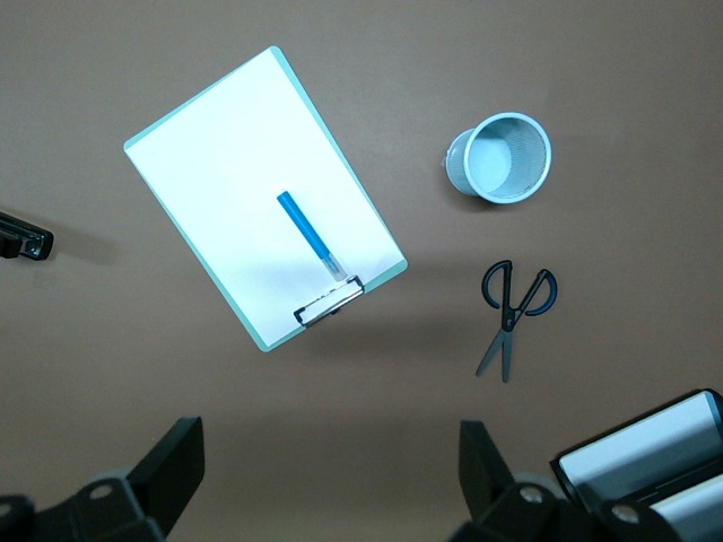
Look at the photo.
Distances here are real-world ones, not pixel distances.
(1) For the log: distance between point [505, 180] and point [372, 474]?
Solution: 0.433 meters
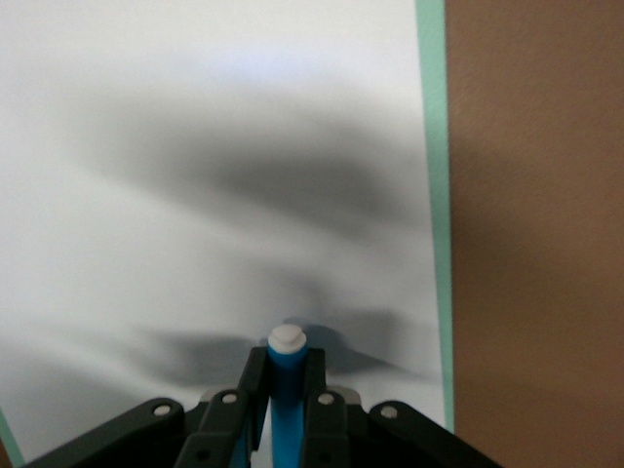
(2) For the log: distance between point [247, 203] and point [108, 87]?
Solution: 0.066 meters
